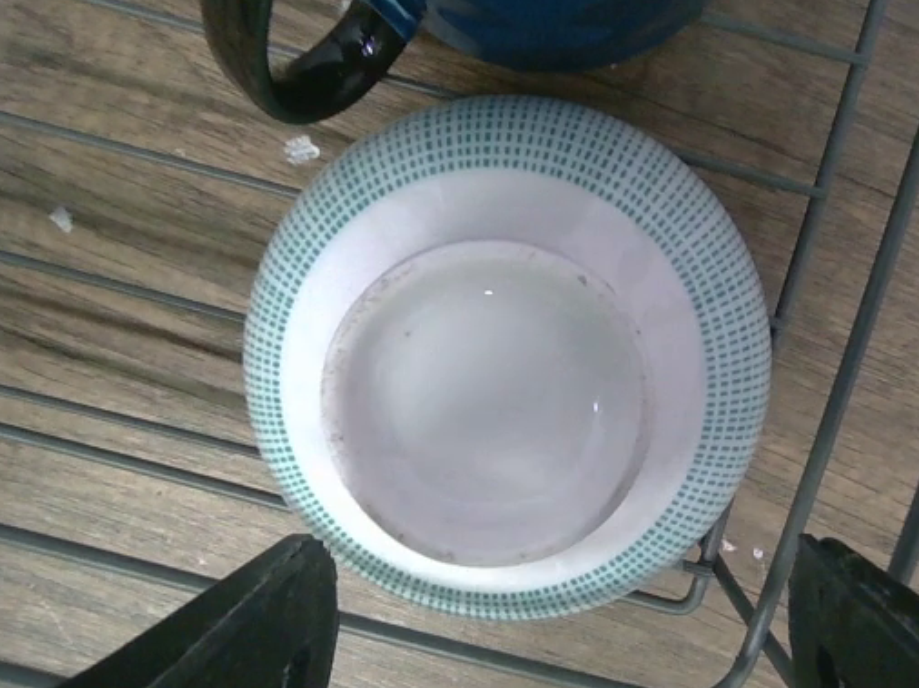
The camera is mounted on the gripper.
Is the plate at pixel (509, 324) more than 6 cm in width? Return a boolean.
True
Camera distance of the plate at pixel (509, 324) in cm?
The camera's distance to the plate at pixel (509, 324) comes out to 10.1 cm.
